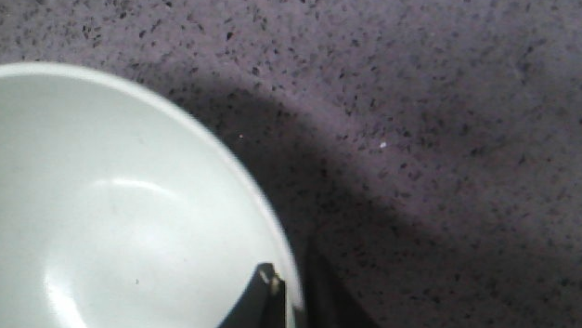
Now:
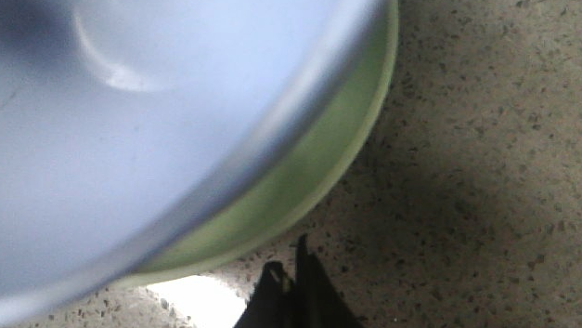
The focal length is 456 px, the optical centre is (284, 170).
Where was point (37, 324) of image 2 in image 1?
out of view
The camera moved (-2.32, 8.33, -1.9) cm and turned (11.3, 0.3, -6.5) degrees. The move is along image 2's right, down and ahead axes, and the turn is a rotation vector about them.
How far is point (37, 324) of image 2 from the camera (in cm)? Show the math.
In image 1: out of view, so can't triangulate
Estimated depth ≈ 16.3 cm
